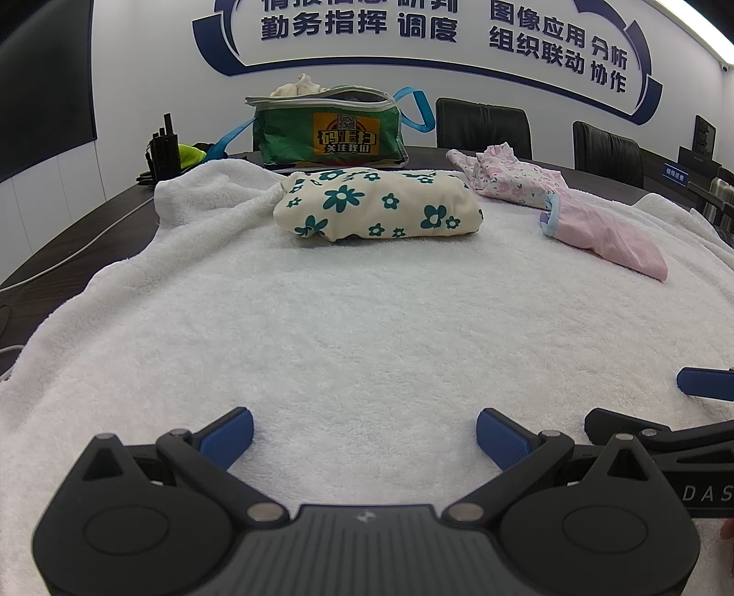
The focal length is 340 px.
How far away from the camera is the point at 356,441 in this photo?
0.14 meters

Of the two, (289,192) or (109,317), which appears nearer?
(109,317)

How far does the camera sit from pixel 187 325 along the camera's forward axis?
0.21m

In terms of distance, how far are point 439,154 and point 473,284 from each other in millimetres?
610

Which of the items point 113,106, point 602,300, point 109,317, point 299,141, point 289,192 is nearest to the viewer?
point 109,317

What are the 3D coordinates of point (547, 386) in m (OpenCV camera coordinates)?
(0.099, 0.029, 0.166)

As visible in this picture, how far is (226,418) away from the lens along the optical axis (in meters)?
0.12

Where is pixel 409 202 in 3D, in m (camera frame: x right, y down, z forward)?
(0.038, -0.112, 0.278)

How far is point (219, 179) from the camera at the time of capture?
355mm

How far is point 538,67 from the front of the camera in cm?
177.6

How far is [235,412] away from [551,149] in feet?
9.85

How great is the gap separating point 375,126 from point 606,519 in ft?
2.04

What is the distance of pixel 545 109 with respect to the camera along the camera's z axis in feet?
6.55

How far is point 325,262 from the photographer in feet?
0.89

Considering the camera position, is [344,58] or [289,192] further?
[344,58]

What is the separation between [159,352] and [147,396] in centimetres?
3.7

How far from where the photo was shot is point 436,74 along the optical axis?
189.1cm

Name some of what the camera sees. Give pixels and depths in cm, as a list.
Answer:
- cream flowered garment (378, 205): 27.7 cm
- green bag (328, 131): 53.1 cm
